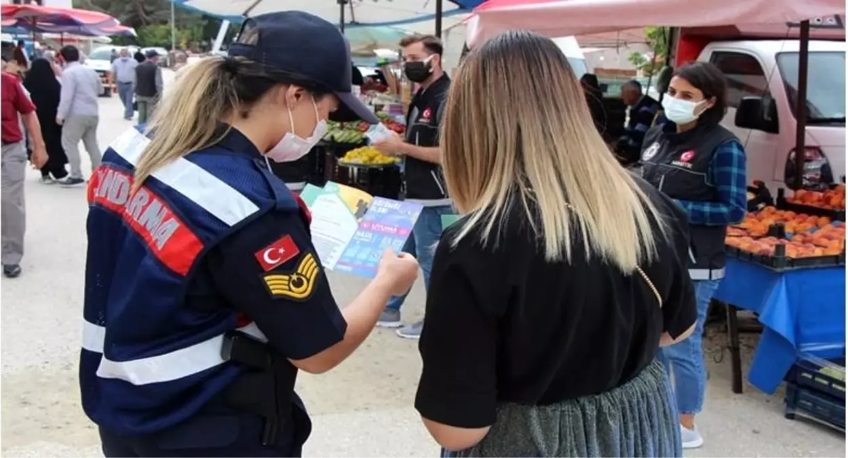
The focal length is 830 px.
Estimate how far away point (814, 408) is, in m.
4.109
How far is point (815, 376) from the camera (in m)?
4.066
